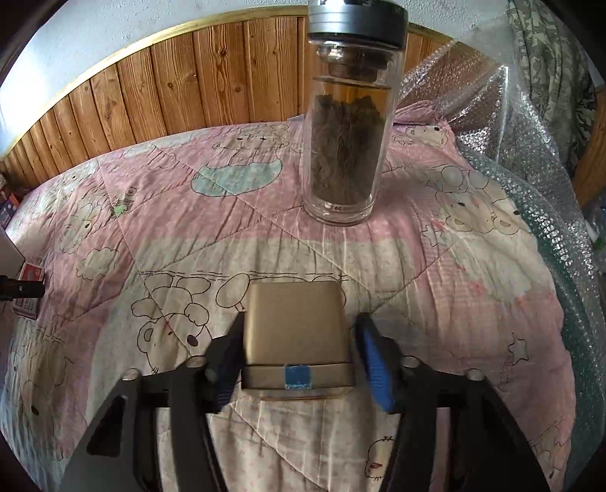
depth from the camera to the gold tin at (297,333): 9.8 centimetres
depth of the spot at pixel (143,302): 15.1 centimetres
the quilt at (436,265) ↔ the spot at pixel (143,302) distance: 24.3 centimetres
